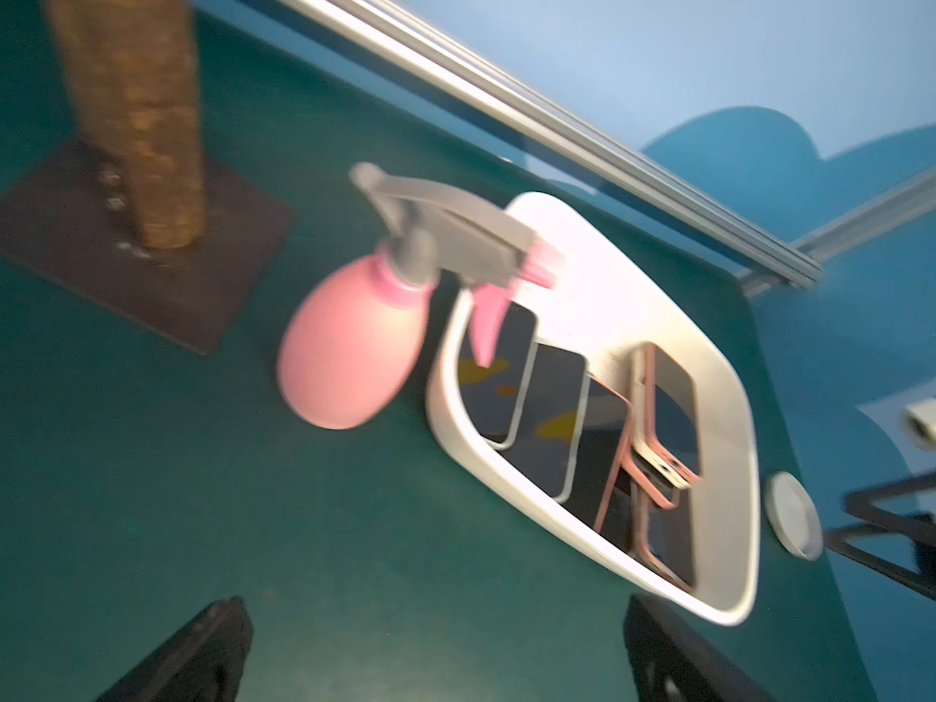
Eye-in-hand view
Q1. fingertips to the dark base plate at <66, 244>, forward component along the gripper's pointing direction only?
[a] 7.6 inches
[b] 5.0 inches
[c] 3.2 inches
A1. a

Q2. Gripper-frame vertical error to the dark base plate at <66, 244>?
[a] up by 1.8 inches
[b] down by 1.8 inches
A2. a

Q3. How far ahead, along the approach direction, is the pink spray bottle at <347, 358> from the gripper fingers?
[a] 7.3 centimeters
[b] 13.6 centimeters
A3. b

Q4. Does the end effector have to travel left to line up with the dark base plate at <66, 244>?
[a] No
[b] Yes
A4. b

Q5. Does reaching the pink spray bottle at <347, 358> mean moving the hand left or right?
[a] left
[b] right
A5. a

